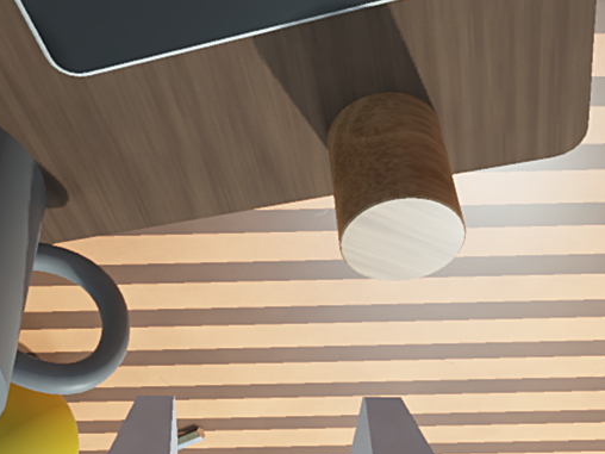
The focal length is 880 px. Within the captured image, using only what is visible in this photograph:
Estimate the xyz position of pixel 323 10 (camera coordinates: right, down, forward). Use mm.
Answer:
(6, -62, 255)

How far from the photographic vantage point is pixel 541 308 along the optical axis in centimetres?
38.1

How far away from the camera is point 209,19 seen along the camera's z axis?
0.837 feet

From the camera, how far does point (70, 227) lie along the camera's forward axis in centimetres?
32.6

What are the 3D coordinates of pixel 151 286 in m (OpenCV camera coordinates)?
(-0.061, 0.024, 0.357)

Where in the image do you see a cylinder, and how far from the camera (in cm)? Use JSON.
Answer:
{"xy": [393, 188], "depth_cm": 25.8}

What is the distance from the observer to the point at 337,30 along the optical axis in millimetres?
270

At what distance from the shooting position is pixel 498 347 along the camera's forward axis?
0.400 m

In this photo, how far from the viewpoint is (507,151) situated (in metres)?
0.311

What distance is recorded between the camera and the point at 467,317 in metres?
0.383

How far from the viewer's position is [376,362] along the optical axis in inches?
15.93

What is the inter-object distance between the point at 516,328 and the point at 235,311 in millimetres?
123
